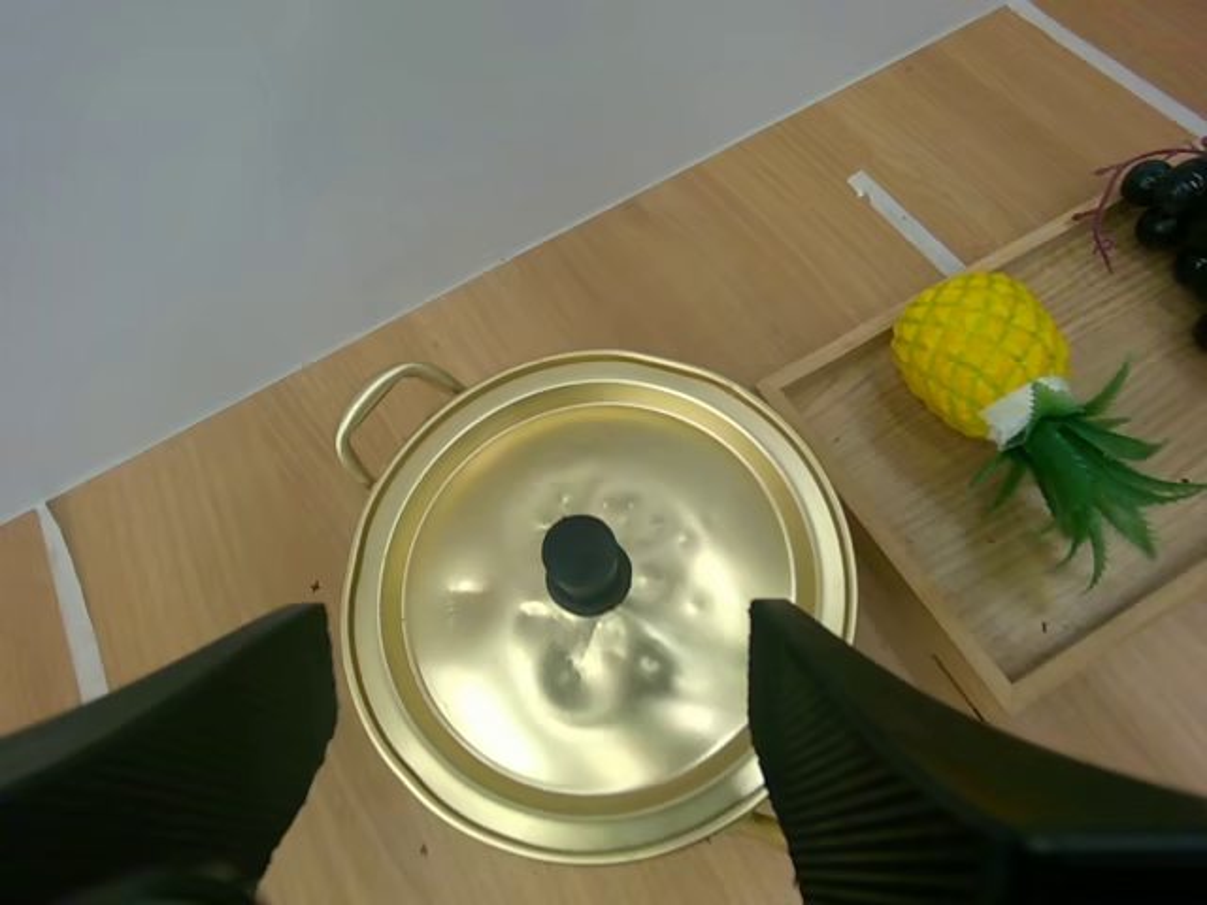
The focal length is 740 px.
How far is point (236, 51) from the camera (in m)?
0.250
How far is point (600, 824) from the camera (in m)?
0.212
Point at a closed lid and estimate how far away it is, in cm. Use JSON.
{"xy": [679, 547], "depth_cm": 24.2}
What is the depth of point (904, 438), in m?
0.321
